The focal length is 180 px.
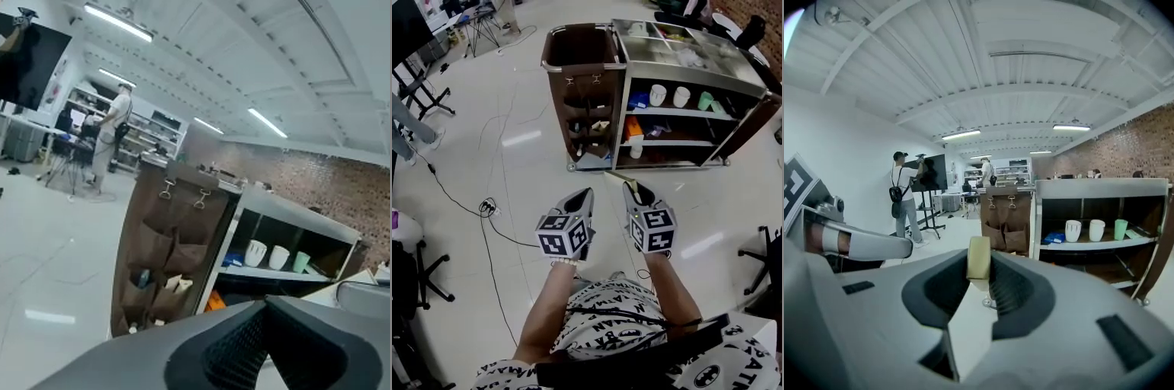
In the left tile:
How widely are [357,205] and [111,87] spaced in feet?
21.223

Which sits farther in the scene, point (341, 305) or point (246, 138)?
point (246, 138)

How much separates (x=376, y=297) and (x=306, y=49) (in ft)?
8.134

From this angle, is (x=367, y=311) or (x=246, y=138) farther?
(x=246, y=138)

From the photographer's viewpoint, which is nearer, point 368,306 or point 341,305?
point 368,306

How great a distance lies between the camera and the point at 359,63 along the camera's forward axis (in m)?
1.002

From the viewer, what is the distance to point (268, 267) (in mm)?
685

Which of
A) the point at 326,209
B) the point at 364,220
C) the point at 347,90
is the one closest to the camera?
the point at 347,90

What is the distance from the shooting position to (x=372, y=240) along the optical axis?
1921 mm

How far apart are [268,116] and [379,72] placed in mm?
2724

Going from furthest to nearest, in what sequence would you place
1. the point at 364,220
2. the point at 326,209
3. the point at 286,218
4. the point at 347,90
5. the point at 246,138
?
the point at 246,138
the point at 326,209
the point at 364,220
the point at 347,90
the point at 286,218

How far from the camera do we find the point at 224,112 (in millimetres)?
4529

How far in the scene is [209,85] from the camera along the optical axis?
3.695 m

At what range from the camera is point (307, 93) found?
2.061 metres

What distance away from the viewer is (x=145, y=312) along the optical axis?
637 millimetres

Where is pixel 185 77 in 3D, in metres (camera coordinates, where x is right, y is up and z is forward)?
(-0.340, 2.648, 3.829)

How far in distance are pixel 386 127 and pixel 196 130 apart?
4296mm

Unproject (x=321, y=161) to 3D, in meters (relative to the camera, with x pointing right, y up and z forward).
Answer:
(2.563, 0.755, 3.091)

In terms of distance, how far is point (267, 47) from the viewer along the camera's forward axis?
1.704 m

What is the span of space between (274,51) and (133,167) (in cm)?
416.4

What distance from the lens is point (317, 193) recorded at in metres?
2.993

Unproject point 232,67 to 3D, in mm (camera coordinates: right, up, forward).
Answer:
(500, 2165, 2680)

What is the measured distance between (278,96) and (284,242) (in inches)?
118.39
